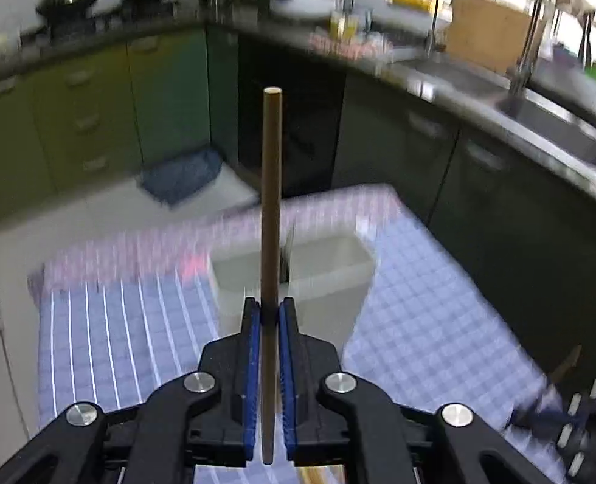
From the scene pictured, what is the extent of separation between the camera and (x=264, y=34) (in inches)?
48.84

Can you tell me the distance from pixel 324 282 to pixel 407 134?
80.4 cm

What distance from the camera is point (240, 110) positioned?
1.609m

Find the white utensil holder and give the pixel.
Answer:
[319,276]

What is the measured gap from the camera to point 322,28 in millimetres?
1305

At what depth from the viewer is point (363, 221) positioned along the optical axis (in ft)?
2.000

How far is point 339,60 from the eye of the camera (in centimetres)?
103.2

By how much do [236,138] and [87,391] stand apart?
1563 millimetres

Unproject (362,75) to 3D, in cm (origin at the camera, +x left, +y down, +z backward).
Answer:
(-19.6, -48.0, -100.2)

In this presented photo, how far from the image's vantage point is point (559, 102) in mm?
1014

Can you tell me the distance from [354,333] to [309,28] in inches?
50.73

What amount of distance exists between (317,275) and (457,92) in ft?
2.624

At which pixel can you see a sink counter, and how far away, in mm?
(544, 112), 930 mm

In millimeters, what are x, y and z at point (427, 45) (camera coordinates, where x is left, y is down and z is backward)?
(-499, -718, -1197)

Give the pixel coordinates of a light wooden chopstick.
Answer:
[272,197]

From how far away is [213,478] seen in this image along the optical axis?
0.309 m

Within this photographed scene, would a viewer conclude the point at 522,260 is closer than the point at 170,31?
Yes

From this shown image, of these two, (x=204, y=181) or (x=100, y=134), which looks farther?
(x=204, y=181)

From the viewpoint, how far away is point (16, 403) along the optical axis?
35.75 inches

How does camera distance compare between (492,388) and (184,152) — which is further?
(184,152)
